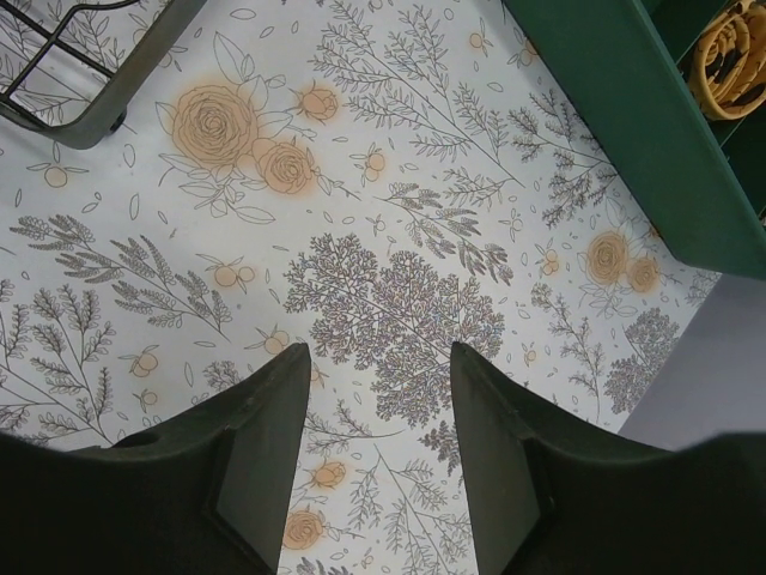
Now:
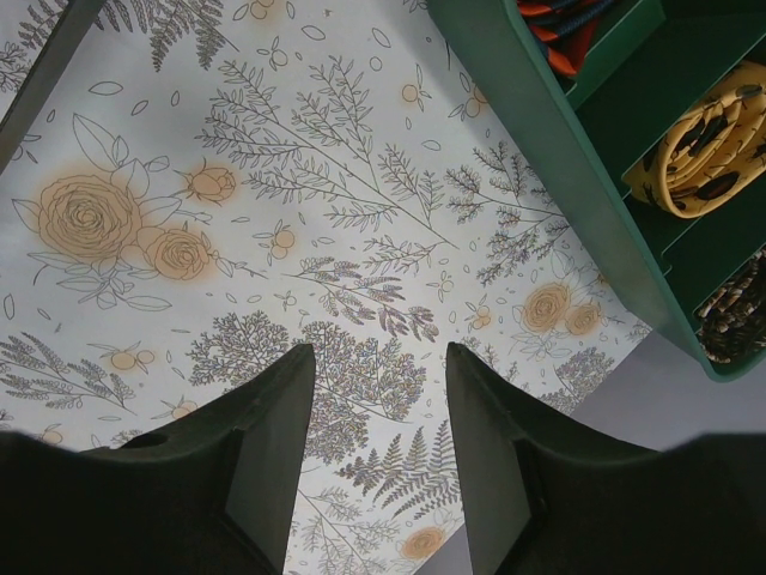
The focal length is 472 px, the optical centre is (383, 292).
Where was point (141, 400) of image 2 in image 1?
[237, 325]
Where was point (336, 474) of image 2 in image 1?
[421, 443]
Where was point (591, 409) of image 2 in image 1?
[666, 383]
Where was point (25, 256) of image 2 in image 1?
[157, 157]
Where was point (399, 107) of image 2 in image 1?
[468, 51]
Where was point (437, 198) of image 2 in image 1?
[503, 135]
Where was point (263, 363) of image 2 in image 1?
[353, 293]
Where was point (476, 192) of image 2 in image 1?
[535, 133]
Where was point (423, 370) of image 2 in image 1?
[501, 317]
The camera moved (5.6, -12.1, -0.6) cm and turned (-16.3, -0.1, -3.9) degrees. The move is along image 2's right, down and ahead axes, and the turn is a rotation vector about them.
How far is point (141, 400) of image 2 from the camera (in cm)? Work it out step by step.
Match in image 1: (237, 325)
Lens distortion: small
Corrected for the turn = (237, 325) rotated by (16.3, 0.1, 3.9) degrees = (237, 179)
Parallax in y = 179 - 400 = -221 px
Pixels from centre = 179 - 292 = -113 px
Depth = (focal length * move down - pixels from centre * move ahead) / parallax = (472 * (-12.1) - (-113) * (-0.6)) / (-221) = (-5711.2 - 67.8) / (-221) = -5779 / (-221) = 26.1 cm
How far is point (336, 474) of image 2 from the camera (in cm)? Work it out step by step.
Match in image 1: (421, 443)
Lens distortion: small
Corrected for the turn = (421, 443) rotated by (16.3, 0.1, 3.9) degrees = (415, 306)
Parallax in y = 306 - 474 = -168 px
Pixels from centre = 306 - 292 = 14 px
Depth = (focal length * move down - pixels from centre * move ahead) / parallax = (472 * (-12.1) - 14 * (-0.6)) / (-168) = (-5711.2 - (-8.4)) / (-168) = -5702.8 / (-168) = 33.9 cm
